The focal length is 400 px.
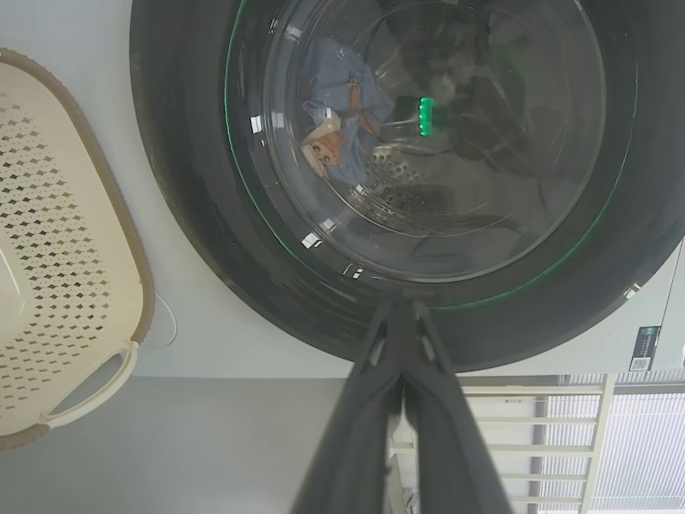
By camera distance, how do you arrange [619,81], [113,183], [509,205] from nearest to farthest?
[619,81] < [509,205] < [113,183]

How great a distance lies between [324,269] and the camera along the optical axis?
1.332ft

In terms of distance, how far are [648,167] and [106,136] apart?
0.502 m

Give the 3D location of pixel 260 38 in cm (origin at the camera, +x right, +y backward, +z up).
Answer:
(-6.6, -34.2, 17.9)

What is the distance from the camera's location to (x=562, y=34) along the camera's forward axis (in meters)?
0.298

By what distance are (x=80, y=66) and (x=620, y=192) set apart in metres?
0.499

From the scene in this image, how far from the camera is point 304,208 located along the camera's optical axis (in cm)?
41.2

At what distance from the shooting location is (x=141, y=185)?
1.473ft

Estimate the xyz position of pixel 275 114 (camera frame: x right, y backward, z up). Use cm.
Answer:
(-6.0, -38.7, 13.2)

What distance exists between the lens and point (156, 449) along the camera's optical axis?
66.5 centimetres

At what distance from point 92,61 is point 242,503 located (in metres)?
0.847

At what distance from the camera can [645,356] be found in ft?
1.290

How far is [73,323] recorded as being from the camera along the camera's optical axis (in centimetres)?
48.4

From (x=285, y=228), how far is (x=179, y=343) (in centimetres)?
25.6

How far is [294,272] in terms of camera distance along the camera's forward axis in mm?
405

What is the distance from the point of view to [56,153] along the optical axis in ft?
1.421

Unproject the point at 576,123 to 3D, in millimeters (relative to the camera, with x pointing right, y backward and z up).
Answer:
(199, -309, 116)

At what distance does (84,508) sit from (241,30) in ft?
1.957

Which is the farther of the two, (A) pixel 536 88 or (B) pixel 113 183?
(B) pixel 113 183

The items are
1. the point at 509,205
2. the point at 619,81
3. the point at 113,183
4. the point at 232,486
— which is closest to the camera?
the point at 619,81

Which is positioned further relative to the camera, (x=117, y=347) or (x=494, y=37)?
(x=117, y=347)

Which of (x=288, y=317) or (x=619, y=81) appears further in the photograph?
(x=288, y=317)

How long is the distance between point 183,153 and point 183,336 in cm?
26.3
